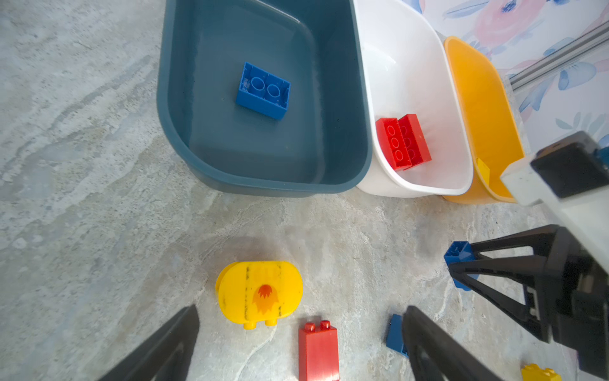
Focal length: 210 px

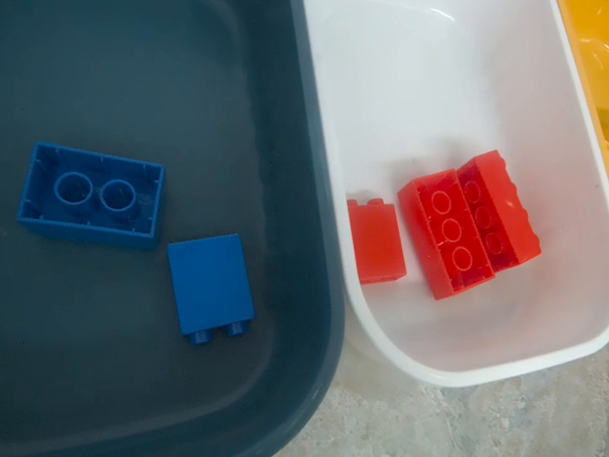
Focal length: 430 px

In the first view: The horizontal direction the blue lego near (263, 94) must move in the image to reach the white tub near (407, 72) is right.
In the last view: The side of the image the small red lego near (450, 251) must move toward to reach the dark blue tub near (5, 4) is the left.
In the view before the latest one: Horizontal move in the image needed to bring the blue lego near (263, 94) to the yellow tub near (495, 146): right.
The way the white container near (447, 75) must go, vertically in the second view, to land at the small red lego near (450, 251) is down.
